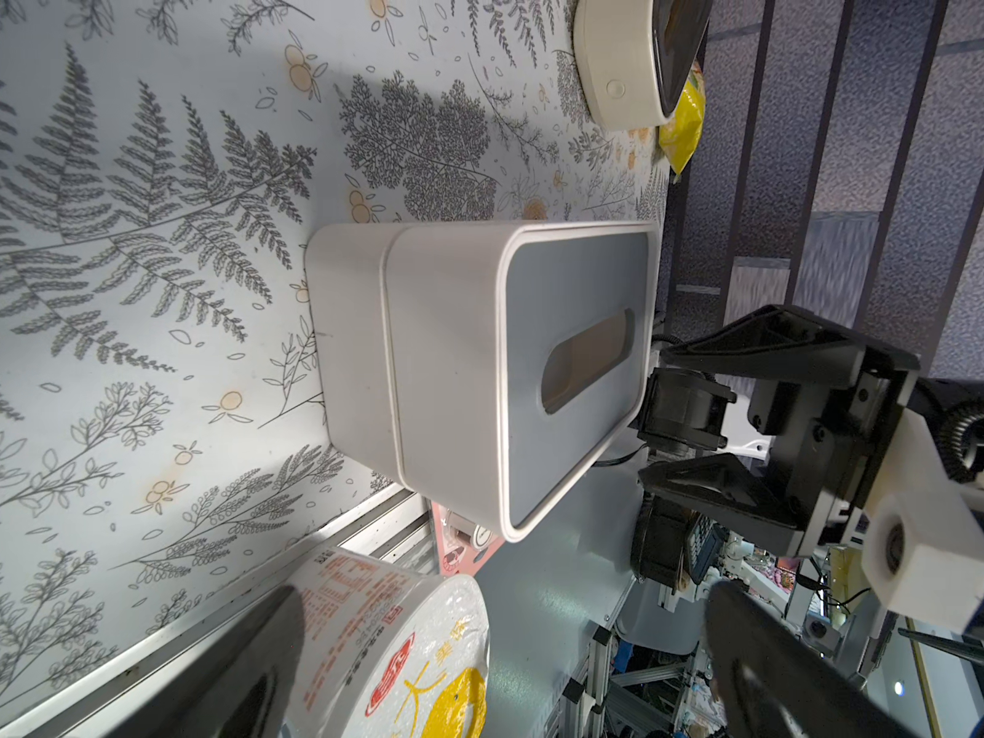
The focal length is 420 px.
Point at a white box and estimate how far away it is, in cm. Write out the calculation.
Position in the image: (478, 395)
Opposite edges: (482, 222), (482, 524)
Apparent size = 524 - 222 = 302 px
Real size: about 11.1 cm
Distance from the camera = focal length * real size / apparent size = 420 * 11.1 / 302 = 15.4 cm
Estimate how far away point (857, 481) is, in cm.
20.0
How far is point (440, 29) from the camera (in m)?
0.243
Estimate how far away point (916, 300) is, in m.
0.570
